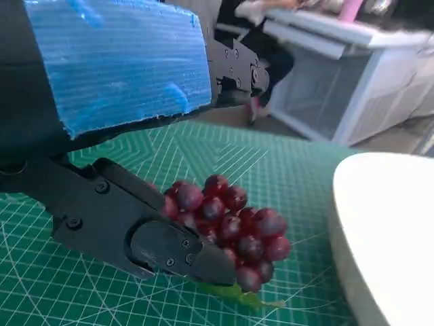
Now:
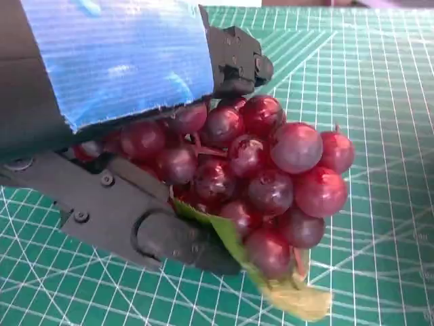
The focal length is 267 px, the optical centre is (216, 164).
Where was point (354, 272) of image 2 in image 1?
[290, 308]
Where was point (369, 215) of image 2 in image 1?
[296, 271]
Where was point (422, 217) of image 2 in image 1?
[326, 272]
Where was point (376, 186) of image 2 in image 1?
[299, 252]
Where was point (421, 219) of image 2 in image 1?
[326, 273]
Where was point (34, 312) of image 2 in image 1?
out of view
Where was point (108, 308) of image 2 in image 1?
out of view
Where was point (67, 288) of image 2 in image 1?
out of view
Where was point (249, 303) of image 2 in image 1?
out of view
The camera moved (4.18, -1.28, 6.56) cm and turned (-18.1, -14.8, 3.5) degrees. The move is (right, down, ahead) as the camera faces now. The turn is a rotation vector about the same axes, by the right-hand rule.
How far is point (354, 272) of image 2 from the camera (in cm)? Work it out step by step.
In image 1: (290, 308)
Lens distortion: small
With the camera's turn undone = (290, 308) rotated by (18.1, 14.8, -3.5) degrees = (365, 215)
Parallax in y = 215 − 272 = -57 px
Pixels from centre = 215 − 164 = 51 px
Depth = (focal length × move down − pixels from centre × move ahead) ÷ parallax = (267 × (-1.28) − 51 × 6.56) ÷ (-57) = (-341.76 − 334.56) ÷ (-57) = -676.32 ÷ (-57) = 11.9 cm
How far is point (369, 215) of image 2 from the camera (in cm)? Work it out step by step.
In image 1: (296, 271)
Lens distortion: small
With the camera's turn undone = (296, 271) rotated by (18.1, 14.8, -3.5) degrees = (375, 181)
Parallax in y = 181 − 215 = -34 px
Pixels from centre = 181 − 164 = 17 px
Depth = (focal length × move down − pixels from centre × move ahead) ÷ parallax = (267 × (-1.28) − 17 × 6.56) ÷ (-34) = (-341.76 − 111.52) ÷ (-34) = -453.28 ÷ (-34) = 13.3 cm
